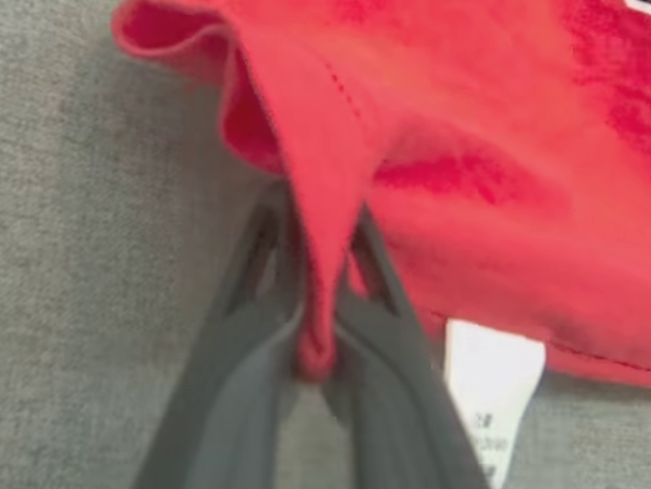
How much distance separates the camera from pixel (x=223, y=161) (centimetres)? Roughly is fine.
15 cm
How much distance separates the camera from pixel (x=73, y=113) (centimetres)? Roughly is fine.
14 cm
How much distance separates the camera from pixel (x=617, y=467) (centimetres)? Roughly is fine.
20 cm
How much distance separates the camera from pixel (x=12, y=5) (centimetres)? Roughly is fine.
14 cm
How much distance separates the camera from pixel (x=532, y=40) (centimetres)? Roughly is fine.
20 cm
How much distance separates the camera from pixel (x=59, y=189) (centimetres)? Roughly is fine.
13 cm
